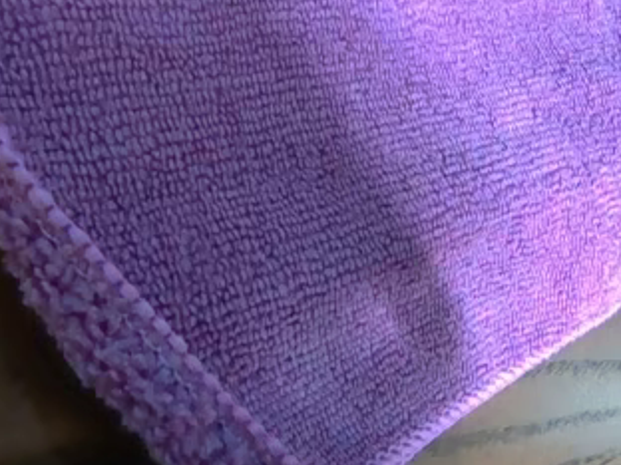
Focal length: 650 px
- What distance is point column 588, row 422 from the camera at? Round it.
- The camera is separated from point column 588, row 422 by 15 cm.
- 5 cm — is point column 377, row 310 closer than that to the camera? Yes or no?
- No
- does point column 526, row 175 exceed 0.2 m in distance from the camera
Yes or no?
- No
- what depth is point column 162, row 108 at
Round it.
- The range from the camera to point column 162, row 108 is 10 cm.
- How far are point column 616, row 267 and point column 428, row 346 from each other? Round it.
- The distance separating point column 616, row 267 and point column 428, row 346 is roughly 6 cm.
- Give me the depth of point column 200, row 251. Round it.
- Along the camera's viewing axis, point column 200, row 251 is 10 cm out.
